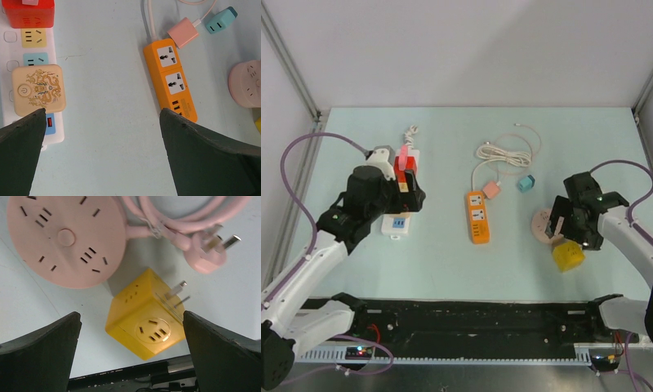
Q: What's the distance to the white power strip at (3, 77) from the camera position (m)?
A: Close to 0.264 metres.
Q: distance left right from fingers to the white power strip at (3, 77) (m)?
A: Approximately 0.137 metres to the left.
